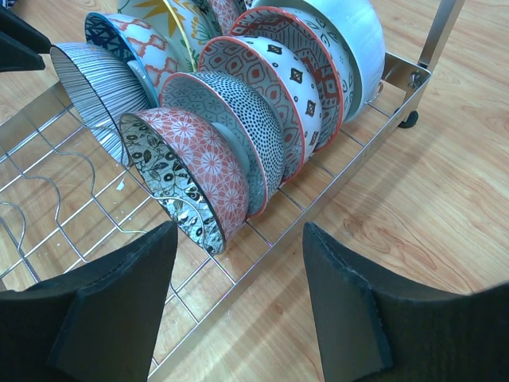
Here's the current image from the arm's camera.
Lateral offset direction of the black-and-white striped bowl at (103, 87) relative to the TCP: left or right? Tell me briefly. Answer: Left, no doubt.
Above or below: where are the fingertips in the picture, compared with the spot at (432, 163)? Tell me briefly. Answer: The fingertips appear below the spot at (432, 163) in the picture.
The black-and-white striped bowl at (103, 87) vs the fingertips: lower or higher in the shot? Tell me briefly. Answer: The black-and-white striped bowl at (103, 87) is higher in the shot.
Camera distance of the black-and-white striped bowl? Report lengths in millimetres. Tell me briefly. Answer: Around 228 mm.
